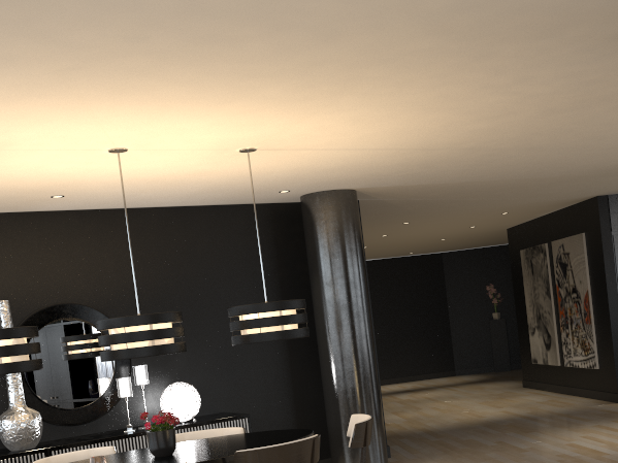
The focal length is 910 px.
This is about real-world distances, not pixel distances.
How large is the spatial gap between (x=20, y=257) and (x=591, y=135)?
485 centimetres

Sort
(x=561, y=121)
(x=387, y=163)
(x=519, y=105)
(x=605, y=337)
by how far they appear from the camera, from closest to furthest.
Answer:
(x=519, y=105), (x=561, y=121), (x=387, y=163), (x=605, y=337)

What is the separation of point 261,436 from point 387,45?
299 centimetres

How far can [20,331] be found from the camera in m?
5.30

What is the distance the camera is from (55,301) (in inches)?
316

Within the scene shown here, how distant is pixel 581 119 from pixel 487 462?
3.48 m

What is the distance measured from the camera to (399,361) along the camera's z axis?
64.2 ft

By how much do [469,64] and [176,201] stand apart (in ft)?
13.7

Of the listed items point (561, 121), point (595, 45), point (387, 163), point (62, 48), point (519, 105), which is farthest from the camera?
point (387, 163)

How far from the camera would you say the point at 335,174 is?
25.9 feet

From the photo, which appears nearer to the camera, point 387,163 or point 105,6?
point 105,6

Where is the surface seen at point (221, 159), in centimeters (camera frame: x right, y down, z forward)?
(-62, -50, 666)

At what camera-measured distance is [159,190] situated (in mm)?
7702

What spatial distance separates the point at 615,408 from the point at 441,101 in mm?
6919

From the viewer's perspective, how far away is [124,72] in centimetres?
436

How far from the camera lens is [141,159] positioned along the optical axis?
6.36 metres

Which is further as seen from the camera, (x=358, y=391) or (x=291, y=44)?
(x=358, y=391)

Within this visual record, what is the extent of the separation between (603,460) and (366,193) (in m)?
3.47

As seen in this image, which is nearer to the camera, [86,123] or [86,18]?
[86,18]

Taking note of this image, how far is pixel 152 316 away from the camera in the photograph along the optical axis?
564cm

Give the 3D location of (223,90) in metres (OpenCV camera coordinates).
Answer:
(-0.43, -0.71, 4.83)

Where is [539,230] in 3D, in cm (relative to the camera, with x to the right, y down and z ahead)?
(355, -2, 1399)

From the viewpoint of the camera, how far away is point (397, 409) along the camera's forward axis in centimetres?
1407
